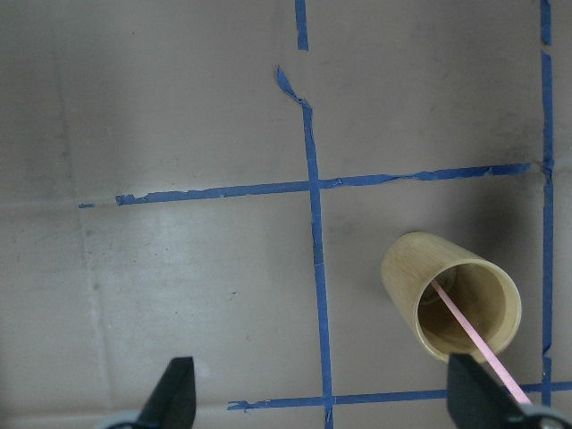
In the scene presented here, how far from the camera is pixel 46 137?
42.9 centimetres

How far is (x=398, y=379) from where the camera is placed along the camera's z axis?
0.45 meters

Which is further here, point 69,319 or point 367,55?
point 69,319

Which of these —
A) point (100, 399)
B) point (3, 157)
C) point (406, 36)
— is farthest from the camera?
point (100, 399)

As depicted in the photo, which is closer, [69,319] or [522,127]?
[522,127]

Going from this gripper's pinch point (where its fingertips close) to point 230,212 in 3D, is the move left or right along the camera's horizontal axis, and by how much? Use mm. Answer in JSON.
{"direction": "left", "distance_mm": 75}

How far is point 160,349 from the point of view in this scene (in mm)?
455

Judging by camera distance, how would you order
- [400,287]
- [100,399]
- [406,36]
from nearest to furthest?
[400,287] < [406,36] < [100,399]

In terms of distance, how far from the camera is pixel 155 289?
0.45 metres

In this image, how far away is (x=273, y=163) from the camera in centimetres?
42.5

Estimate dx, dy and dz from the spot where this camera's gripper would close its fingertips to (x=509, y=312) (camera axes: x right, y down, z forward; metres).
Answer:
(0.157, 0.017, 0.156)

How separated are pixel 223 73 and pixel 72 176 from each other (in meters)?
0.19

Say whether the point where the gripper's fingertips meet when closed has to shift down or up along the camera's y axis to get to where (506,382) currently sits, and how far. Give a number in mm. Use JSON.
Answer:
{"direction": "down", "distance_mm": 60}

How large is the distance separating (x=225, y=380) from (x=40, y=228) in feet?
0.85

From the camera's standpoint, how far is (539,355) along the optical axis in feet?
1.45

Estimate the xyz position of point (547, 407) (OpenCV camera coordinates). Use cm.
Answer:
(28.1, 21.4, 44.9)

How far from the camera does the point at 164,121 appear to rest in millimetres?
423

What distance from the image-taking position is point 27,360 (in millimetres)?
462

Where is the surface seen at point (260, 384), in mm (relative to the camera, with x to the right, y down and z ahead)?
(-34, 191, 455)

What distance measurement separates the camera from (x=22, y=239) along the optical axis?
44.4 cm

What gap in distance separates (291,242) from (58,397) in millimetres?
321

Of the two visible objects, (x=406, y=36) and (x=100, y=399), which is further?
(x=100, y=399)

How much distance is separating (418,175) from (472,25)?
15.3 centimetres

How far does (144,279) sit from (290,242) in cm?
16.2

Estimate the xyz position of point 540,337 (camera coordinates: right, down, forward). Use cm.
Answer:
(26.6, 13.4, 43.9)

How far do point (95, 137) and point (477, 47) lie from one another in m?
0.40

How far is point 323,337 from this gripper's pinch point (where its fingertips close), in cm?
29.8
